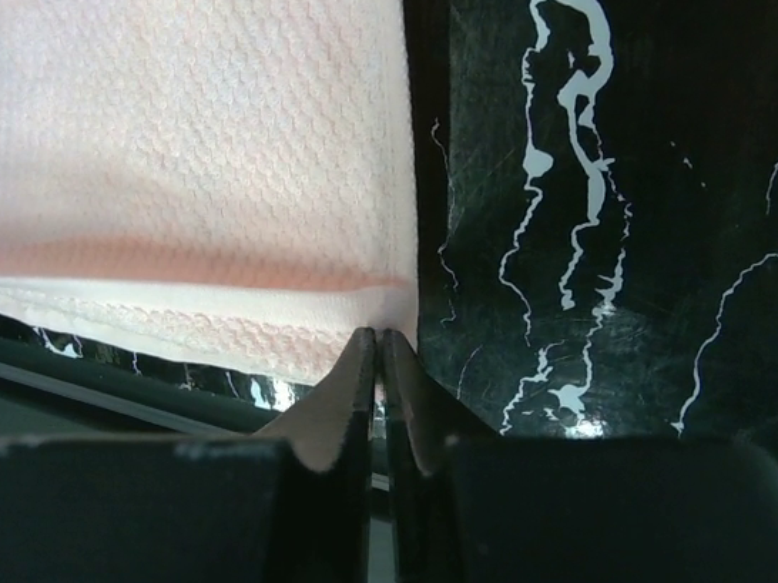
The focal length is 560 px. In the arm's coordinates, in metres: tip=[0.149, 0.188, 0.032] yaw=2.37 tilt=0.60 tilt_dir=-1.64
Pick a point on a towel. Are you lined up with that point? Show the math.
Towel: at (170, 137)
Spot straight below the gripper: (401, 318)
Error right in the image ~ -0.074 m
Error up in the image ~ 0.048 m
Image right, in the arm's axes = (cos(yaw), sin(yaw)) = (cos(2.37), sin(2.37)) = (-0.717, 0.697)
Image up, in the arm's axes = (-sin(yaw), cos(yaw)) = (-0.697, -0.717)
Move = error right * image right + error up * image up = -0.074 * (-0.717, 0.697) + 0.048 * (-0.697, -0.717) = (0.020, -0.086) m
Target = tip + move = (0.149, 0.188) + (0.020, -0.086) = (0.169, 0.102) m
Distance to move = sqrt(0.020**2 + (-0.086)**2) = 0.088 m
Lined up (within 0.02 m)? 0.088 >= 0.02, so no
